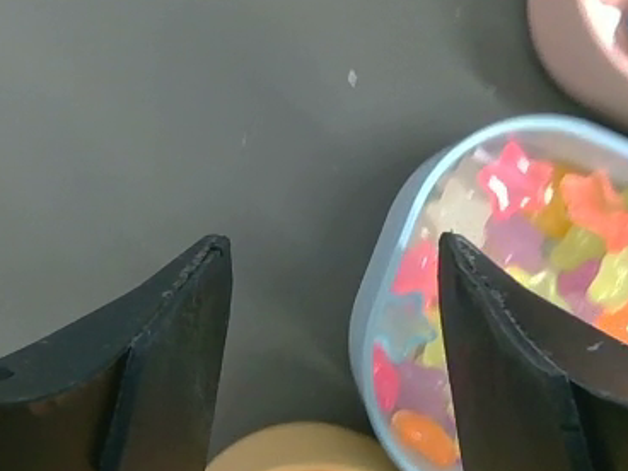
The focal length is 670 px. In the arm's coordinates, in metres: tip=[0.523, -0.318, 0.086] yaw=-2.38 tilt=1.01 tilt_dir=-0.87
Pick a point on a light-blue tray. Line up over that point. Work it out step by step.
Light-blue tray: pixel (374, 270)
Where the gripper would land: (316, 254)
Error right in the picture ≈ 0.016 m
Error up in the picture ≈ -0.005 m
Picture right, in the arm's axes = (cos(yaw), sin(yaw)) = (cos(-2.38), sin(-2.38)) = (-0.724, -0.690)
Picture up, in the arm's axes = (-sin(yaw), cos(yaw)) = (0.690, -0.724)
Move = error right × picture right + error up × picture up = 0.016 × (-0.724, -0.690) + (-0.005) × (0.690, -0.724) = (-0.015, -0.007) m
Target = tip + move = (0.523, -0.318) + (-0.015, -0.007) = (0.508, -0.325) m
Length of the move = √((-0.015)² + (-0.007)²) = 0.017 m
Lined up to begin with (within 0.02 m)? 0.017 < 0.02, so yes
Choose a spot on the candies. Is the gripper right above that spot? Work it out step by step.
Candies: pixel (575, 251)
Where the gripper would land: (316, 254)
Error right in the picture ≈ 0.076 m
Error up in the picture ≈ 0.000 m
Picture right, in the arm's axes = (cos(yaw), sin(yaw)) = (cos(-2.38), sin(-2.38)) = (-0.724, -0.690)
Picture up, in the arm's axes = (-sin(yaw), cos(yaw)) = (0.690, -0.724)
Move = error right × picture right + error up × picture up = 0.076 × (-0.724, -0.690) + 0.000 × (0.690, -0.724) = (-0.055, -0.052) m
Target = tip + move = (0.523, -0.318) + (-0.055, -0.052) = (0.468, -0.370) m
Length of the move = √((-0.055)² + (-0.052)²) = 0.076 m
Lined up (within 0.02 m)? 0.076 ≥ 0.02, so no
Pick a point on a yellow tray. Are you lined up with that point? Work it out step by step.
Yellow tray: pixel (285, 453)
Where the gripper would land: (316, 254)
Error right in the picture ≈ -0.009 m
Error up in the picture ≈ -0.052 m
Picture right, in the arm's axes = (cos(yaw), sin(yaw)) = (cos(-2.38), sin(-2.38)) = (-0.724, -0.690)
Picture up, in the arm's axes = (-sin(yaw), cos(yaw)) = (0.690, -0.724)
Move = error right × picture right + error up × picture up = -0.009 × (-0.724, -0.690) + (-0.052) × (0.690, -0.724) = (-0.029, 0.044) m
Target = tip + move = (0.523, -0.318) + (-0.029, 0.044) = (0.494, -0.274) m
Length of the move = √((-0.029)² + 0.044²) = 0.053 m
Lined up (within 0.02 m)? 0.053 ≥ 0.02, so no
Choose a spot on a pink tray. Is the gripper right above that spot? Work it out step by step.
Pink tray: pixel (560, 12)
Where the gripper would land: (316, 254)
Error right in the picture ≈ 0.068 m
Error up in the picture ≈ 0.068 m
Picture right, in the arm's axes = (cos(yaw), sin(yaw)) = (cos(-2.38), sin(-2.38)) = (-0.724, -0.690)
Picture up, in the arm's axes = (-sin(yaw), cos(yaw)) = (0.690, -0.724)
Move = error right × picture right + error up × picture up = 0.068 × (-0.724, -0.690) + 0.068 × (0.690, -0.724) = (-0.002, -0.096) m
Target = tip + move = (0.523, -0.318) + (-0.002, -0.096) = (0.521, -0.414) m
Length of the move = √((-0.002)² + (-0.096)²) = 0.096 m
Lined up (within 0.02 m)? 0.096 ≥ 0.02, so no
